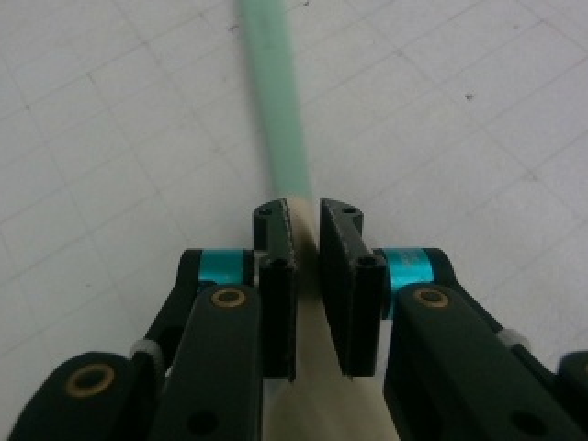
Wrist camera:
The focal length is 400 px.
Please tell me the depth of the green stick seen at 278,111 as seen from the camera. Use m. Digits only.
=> 0.132
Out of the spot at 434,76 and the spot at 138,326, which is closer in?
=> spot at 138,326
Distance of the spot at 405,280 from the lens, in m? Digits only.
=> 0.080
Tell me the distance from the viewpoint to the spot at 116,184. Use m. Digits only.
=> 0.122
